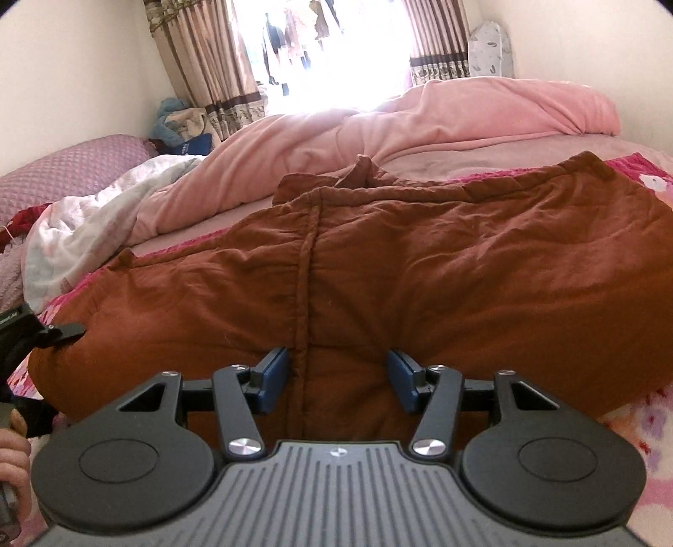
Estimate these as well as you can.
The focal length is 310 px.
Measure the straight-line distance from the white blanket near <93, 219> to the pink duvet near <421, 122>. Use inches. Tell me briefly. Answer: Approximately 34.4 inches.
Measure the straight-line distance from the surface at <249, 200> to the surface at <536, 489>. Use inches. Tell me briefly. Answer: Approximately 27.5 inches.
Measure the straight-line distance from the surface at <186, 110> to the surface at <204, 123>. Use inches. Tell me briefly. Answer: Approximately 9.8 inches.
Measure the straight-line distance from the surface at <440, 156> to the surface at <298, 22>. Use inches. Tell me briefly. Answer: Approximately 107.0 inches.
Estimate the distance between the camera and the pink duvet near <421, 122>. Use inches. Tell me briefly. Answer: It's 25.0 inches away.
